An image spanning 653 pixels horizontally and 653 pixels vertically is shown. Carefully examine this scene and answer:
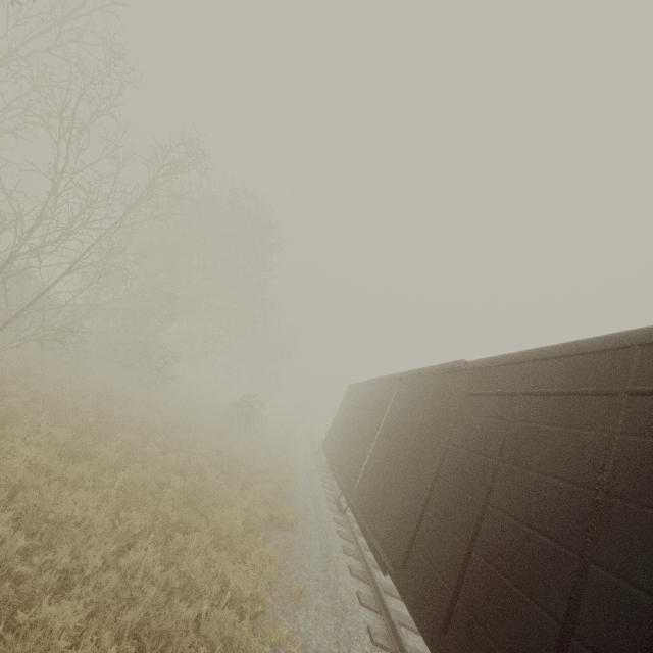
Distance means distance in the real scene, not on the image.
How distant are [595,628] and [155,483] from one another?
8.77m

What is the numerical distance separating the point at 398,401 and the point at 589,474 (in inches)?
229

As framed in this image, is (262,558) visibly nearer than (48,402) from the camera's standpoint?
Yes

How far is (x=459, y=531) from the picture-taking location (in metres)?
4.02

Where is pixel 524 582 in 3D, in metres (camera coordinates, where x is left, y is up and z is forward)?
(-1.76, -2.27, 2.89)

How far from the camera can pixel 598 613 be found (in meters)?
2.27

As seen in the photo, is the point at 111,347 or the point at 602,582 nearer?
the point at 602,582

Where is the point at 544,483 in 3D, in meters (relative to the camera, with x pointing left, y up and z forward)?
(-2.12, -1.53, 3.18)

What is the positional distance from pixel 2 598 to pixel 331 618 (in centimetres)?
464

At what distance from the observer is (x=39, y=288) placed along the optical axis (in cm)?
1619

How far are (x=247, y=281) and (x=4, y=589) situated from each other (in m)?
26.7

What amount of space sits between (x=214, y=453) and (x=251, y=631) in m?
8.87

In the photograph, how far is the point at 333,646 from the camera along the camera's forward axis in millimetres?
4977

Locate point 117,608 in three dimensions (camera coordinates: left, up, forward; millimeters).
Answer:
(2594, -3507, 4059)

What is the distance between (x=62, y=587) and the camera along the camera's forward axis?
14.6 feet

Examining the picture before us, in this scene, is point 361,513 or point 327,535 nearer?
point 361,513

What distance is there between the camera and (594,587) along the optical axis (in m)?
2.37

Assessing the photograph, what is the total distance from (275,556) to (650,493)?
6.18m

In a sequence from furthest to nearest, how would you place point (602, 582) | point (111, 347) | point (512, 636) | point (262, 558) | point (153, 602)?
point (111, 347) > point (262, 558) > point (153, 602) > point (512, 636) > point (602, 582)

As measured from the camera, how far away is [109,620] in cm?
389

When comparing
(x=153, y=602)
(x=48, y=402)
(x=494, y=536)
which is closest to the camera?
(x=494, y=536)

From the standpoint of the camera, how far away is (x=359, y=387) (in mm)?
14984

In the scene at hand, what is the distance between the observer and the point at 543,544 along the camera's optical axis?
2896mm
